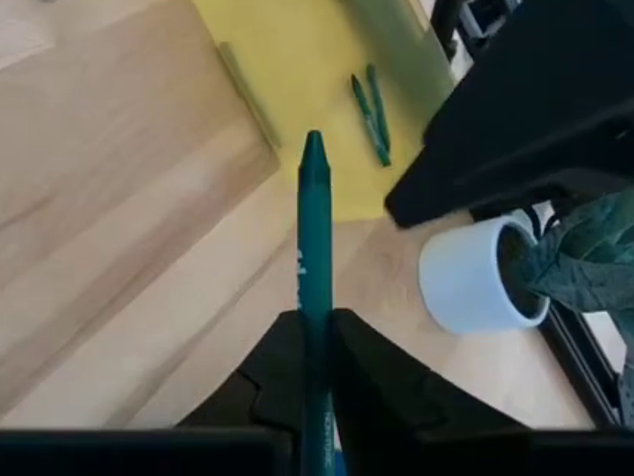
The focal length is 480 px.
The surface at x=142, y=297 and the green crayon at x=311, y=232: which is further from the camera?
surface at x=142, y=297
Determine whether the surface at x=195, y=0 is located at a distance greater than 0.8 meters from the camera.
no
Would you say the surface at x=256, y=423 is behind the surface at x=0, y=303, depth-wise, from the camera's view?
no
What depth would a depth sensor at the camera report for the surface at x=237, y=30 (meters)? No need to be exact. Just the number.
0.35
